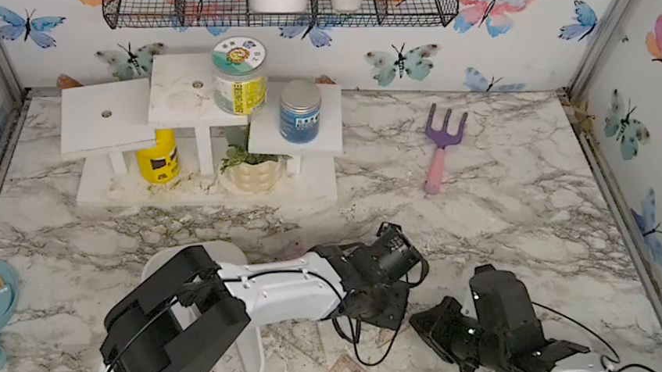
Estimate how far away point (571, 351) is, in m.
0.651
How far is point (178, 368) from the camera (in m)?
0.506
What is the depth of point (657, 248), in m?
1.034
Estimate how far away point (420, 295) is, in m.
0.952
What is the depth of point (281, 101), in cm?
89.8
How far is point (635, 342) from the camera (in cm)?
90.2
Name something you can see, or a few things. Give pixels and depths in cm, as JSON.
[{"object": "yellow bottle", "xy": [159, 163], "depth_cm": 101.6}, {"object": "blue can", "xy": [300, 100], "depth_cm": 89.8}, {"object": "purple garden fork", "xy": [443, 137], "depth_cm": 116.4}, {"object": "clear triangle ruler", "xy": [307, 335], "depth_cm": 90.8}, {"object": "white stepped display stand", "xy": [160, 136], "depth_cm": 97.9}]
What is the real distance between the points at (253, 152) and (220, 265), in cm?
40.7
